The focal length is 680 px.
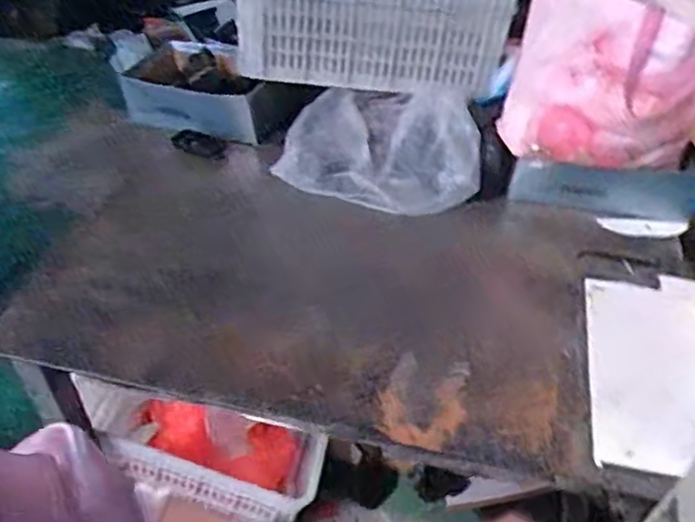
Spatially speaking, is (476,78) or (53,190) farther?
(53,190)

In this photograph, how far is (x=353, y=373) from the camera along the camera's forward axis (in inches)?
36.09

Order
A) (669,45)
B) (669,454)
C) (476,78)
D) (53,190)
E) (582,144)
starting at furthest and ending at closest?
1. (53,190)
2. (476,78)
3. (582,144)
4. (669,45)
5. (669,454)

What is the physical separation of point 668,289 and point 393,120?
0.57 metres

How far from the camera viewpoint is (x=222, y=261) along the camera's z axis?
1234 millimetres

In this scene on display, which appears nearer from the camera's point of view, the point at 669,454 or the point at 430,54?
the point at 669,454

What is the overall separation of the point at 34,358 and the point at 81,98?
1.87 meters

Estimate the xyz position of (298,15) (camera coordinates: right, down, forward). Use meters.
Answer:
(-0.083, -0.419, 1.164)

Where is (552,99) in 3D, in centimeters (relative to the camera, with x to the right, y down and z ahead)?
(31.8, -25.0, 106.1)

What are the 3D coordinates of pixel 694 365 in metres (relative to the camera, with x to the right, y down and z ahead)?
(0.462, 0.139, 0.909)

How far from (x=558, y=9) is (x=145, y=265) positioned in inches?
33.55

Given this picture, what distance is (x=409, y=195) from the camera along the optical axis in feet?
3.86

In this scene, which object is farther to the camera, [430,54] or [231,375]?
[430,54]

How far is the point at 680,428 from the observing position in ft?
2.75

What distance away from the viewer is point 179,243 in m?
1.26

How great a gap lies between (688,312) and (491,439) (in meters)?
0.36

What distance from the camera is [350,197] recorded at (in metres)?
1.19

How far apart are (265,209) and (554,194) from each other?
499 mm

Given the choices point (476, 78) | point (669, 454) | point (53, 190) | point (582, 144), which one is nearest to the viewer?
point (669, 454)

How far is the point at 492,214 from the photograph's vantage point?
1150 millimetres

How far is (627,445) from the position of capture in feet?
2.71

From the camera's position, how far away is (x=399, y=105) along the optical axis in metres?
1.28

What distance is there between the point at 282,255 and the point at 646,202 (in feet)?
2.03
